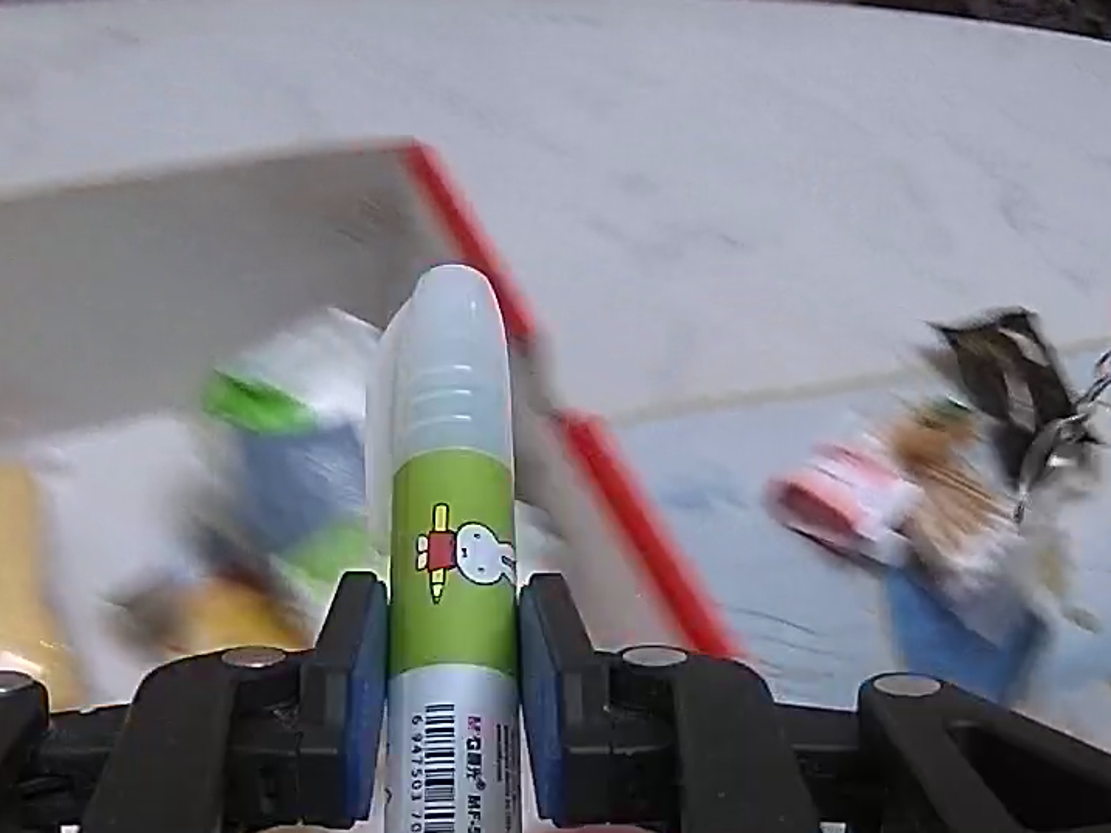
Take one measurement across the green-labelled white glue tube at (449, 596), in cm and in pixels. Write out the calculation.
Actual span ≈ 1.6 cm
Edge pixels: (391, 596), (515, 596)
Span in pixels = 515 - 391 = 124 px
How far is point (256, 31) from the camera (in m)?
0.59
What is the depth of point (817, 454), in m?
0.44
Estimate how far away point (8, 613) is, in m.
0.29
